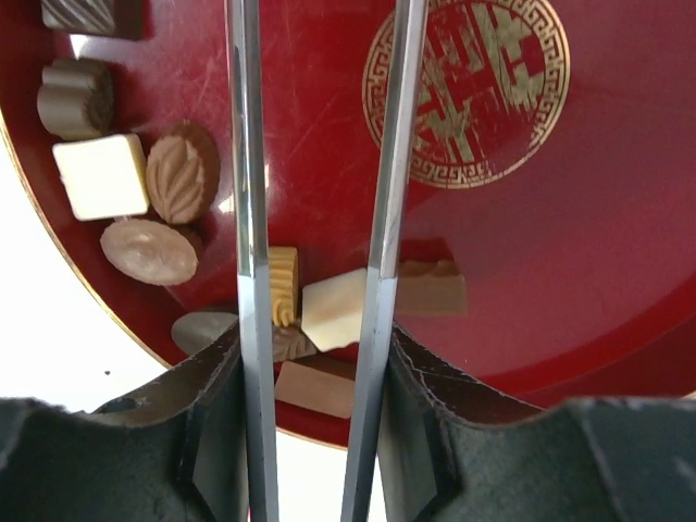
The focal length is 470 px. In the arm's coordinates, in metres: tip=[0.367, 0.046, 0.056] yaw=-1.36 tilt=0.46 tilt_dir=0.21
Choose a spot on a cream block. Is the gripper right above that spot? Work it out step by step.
Cream block: pixel (103, 162)
Spot straight below the gripper: (316, 259)
Gap right in the image: about -0.072 m
Gap up in the image: about 0.042 m
Image right, in the arm's axes = (cos(yaw), sin(yaw)) = (cos(-1.36), sin(-1.36)) = (0.209, -0.978)
Image up, in the arm's axes = (-sin(yaw), cos(yaw)) = (0.978, 0.209)
Move = gap right * image right + gap up * image up = -0.072 * (0.209, -0.978) + 0.042 * (0.978, 0.209) = (0.026, 0.079) m
Target = tip + move = (0.367, 0.046) + (0.026, 0.079) = (0.393, 0.125) m
Distance to move = sqrt(0.026^2 + 0.079^2) = 0.083 m
Lined up (within 0.02 m)? 0.083 >= 0.02, so no
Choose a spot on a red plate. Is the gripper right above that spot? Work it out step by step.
Red plate: pixel (596, 187)
Spot straight below the gripper: (316, 259)
Gap right in the image: about 0.106 m
Gap up in the image: about 0.030 m
Image right, in the arm's axes = (cos(yaw), sin(yaw)) = (cos(-1.36), sin(-1.36)) = (0.209, -0.978)
Image up, in the arm's axes = (-sin(yaw), cos(yaw)) = (0.978, 0.209)
Move = gap right * image right + gap up * image up = 0.106 * (0.209, -0.978) + 0.030 * (0.978, 0.209) = (0.051, -0.097) m
Target = tip + move = (0.367, 0.046) + (0.051, -0.097) = (0.418, -0.051) m
Distance to move = sqrt(0.051^2 + (-0.097)^2) = 0.110 m
Lined up (within 0.02 m)? 0.110 >= 0.02, so no
